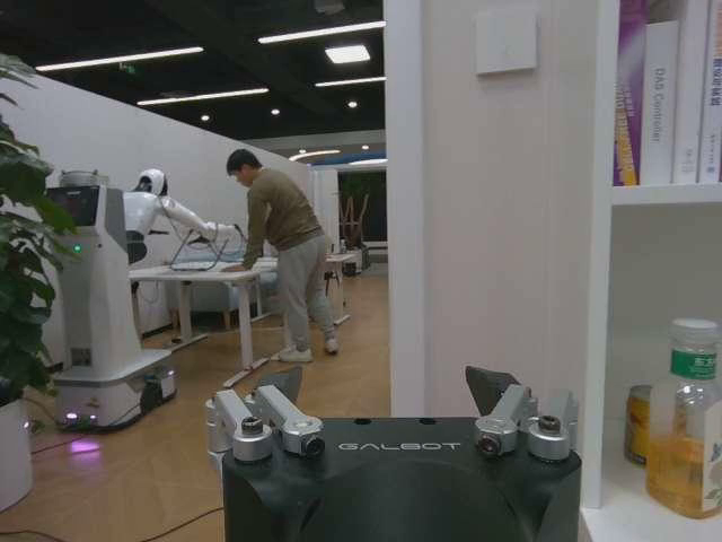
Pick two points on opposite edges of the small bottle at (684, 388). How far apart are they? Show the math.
True size ≈ 20.8 cm
Endpoints: (684, 318), (684, 515)
Size in pixels = 515 − 318 = 197 px
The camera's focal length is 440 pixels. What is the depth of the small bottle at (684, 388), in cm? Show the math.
Depth = focal length × true size ÷ size in pixels = 440 × 20.8 ÷ 197 = 46.5 cm
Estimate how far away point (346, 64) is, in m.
6.665
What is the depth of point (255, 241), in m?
2.913
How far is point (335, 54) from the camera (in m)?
6.331
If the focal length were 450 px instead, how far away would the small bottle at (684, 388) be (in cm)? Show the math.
Depth = focal length × true size ÷ size in pixels = 450 × 20.8 ÷ 197 = 47.5 cm
